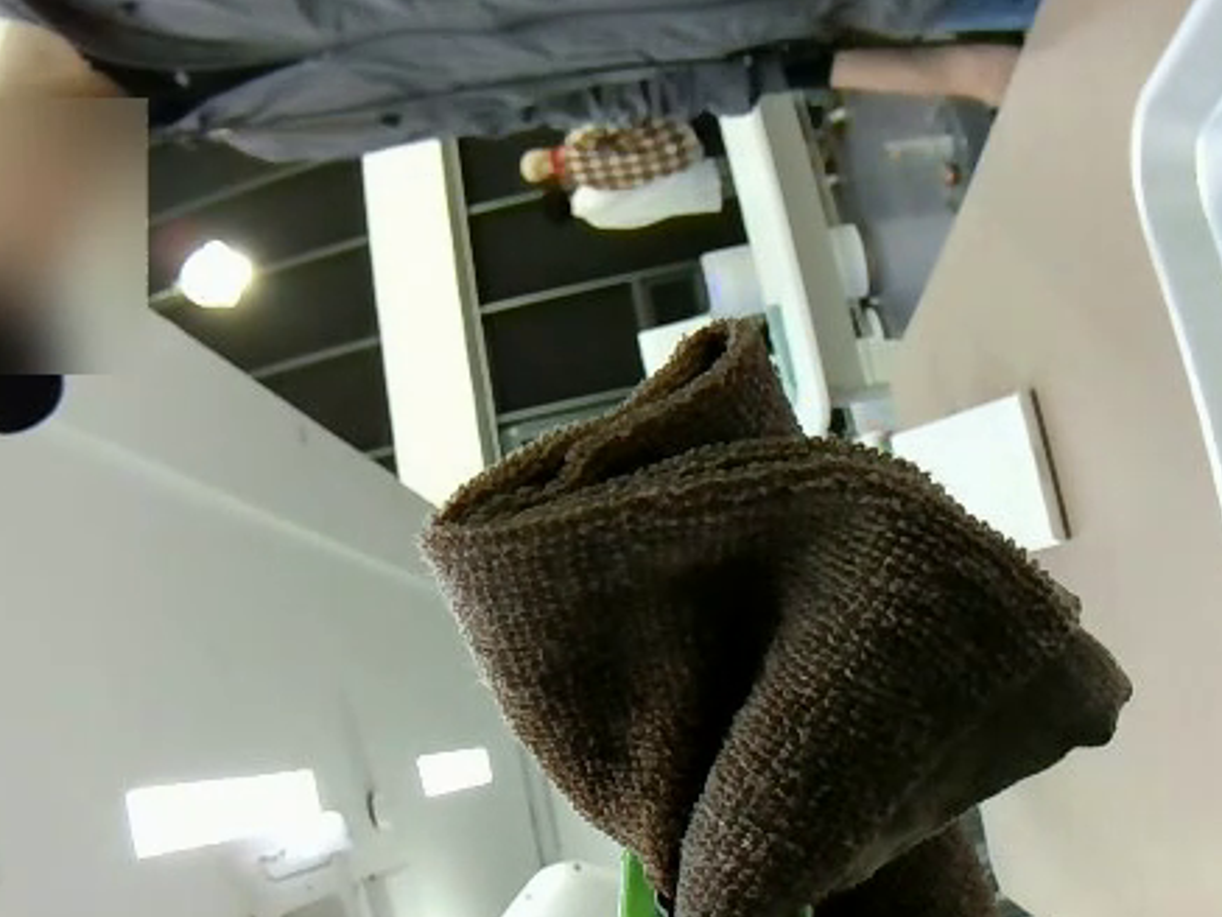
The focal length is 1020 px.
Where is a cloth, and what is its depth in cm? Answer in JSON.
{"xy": [753, 644], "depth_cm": 11.9}
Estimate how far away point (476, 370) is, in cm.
607.5
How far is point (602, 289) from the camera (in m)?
6.354
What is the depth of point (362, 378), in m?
5.929
